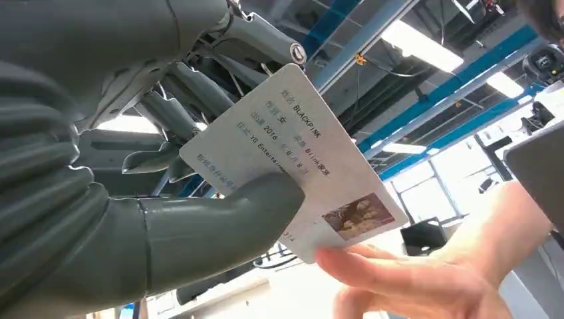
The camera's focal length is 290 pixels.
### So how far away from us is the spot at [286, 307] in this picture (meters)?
0.402 m

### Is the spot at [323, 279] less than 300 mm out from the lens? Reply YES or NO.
NO

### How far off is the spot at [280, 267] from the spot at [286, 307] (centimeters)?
5.5 cm

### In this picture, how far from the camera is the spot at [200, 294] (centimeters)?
64.8 cm

